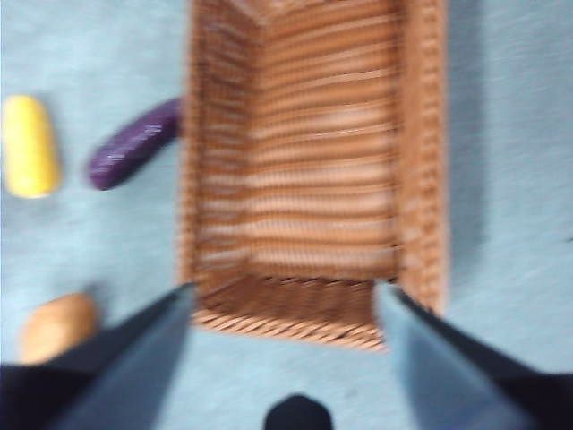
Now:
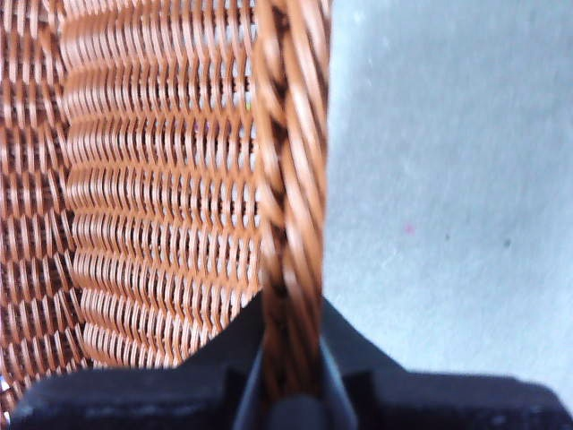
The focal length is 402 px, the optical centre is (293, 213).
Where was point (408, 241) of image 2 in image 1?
hidden
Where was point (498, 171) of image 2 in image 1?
[543, 132]
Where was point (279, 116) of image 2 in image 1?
moved
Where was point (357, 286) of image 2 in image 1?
hidden
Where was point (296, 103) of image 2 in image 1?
moved
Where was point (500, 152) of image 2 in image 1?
[543, 103]
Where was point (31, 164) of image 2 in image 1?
out of view
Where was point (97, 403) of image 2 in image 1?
on the gripper
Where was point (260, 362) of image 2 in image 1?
on the gripper
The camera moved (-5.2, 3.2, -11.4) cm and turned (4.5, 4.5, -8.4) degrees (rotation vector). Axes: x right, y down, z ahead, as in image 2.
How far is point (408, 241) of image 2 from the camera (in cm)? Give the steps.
Match in image 1: hidden, so can't triangulate
Estimated depth ~ 41.1 cm
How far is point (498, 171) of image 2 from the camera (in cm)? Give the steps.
Match in image 1: (543, 132)
Lens distortion: small
With the camera's turn undone = (543, 132) rotated by (-4.5, -4.5, 8.4) degrees = (506, 200)
Parallax in y = 200 - 171 = 29 px
Pixels from centre = 200 - 213 = -13 px
Depth = (focal length * move down - pixels from centre * move ahead) / parallax = (402 * 3.2 - (-13) * (-11.4)) / 29 = (1286.4 - 148.2) / 29 = 1138.2 / 29 = 39.2 cm
